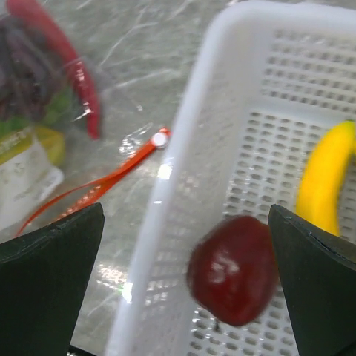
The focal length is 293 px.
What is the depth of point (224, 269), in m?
0.21
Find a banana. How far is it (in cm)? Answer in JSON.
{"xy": [326, 174], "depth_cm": 25.7}
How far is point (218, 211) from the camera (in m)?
0.29
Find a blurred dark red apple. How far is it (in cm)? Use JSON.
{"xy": [234, 268], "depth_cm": 21.4}
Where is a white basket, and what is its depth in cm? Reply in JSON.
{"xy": [174, 170], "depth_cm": 20.6}
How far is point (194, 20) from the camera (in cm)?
35.1
